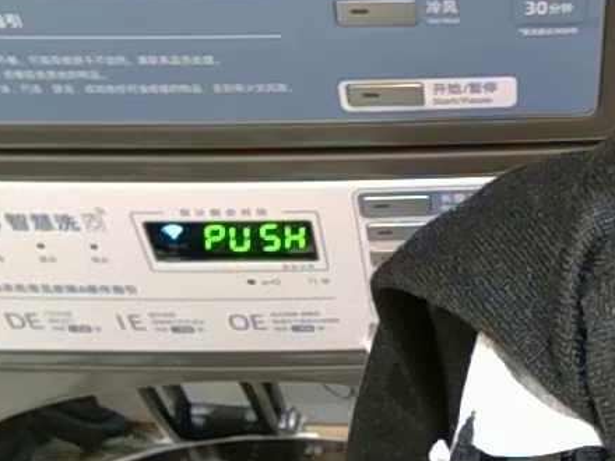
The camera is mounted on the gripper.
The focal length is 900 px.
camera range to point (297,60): 32.7 cm
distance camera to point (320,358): 44.5 cm
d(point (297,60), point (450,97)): 5.5 cm
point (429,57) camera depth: 31.7 cm
